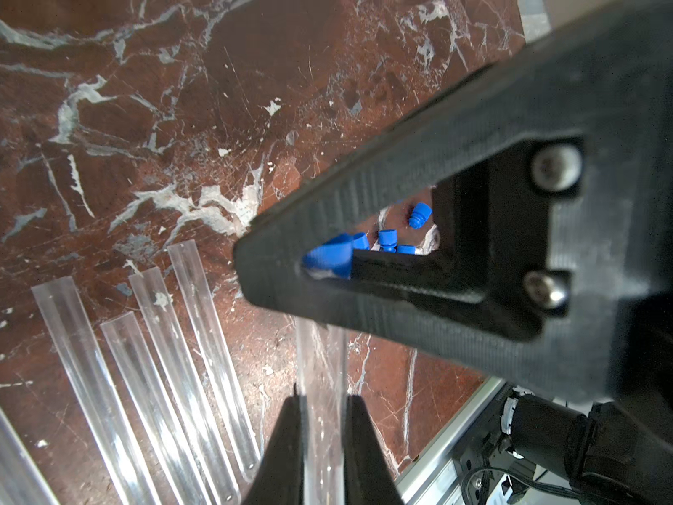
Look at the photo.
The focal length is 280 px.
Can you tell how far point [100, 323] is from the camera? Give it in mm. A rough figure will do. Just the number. 148
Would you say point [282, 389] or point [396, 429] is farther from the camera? point [396, 429]
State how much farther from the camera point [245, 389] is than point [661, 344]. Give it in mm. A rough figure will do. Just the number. 138
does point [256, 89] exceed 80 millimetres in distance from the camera Yes.
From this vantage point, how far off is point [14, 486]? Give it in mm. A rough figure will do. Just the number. 129
